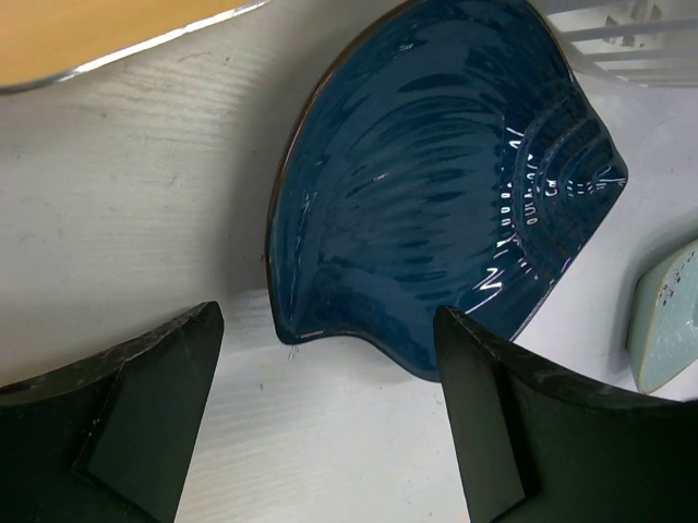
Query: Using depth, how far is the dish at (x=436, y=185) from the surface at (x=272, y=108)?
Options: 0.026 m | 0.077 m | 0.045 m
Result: 0.077 m
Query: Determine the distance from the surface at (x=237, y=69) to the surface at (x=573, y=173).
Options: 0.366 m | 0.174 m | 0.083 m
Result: 0.174 m
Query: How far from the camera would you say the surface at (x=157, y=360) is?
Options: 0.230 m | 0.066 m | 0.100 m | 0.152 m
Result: 0.100 m
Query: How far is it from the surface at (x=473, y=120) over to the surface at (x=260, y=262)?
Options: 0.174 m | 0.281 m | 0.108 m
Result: 0.108 m
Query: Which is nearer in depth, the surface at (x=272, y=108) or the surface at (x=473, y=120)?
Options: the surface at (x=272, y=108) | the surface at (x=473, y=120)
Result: the surface at (x=272, y=108)
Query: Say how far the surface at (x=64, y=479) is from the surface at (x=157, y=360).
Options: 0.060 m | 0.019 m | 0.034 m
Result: 0.034 m
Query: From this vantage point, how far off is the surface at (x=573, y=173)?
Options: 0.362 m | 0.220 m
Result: 0.220 m
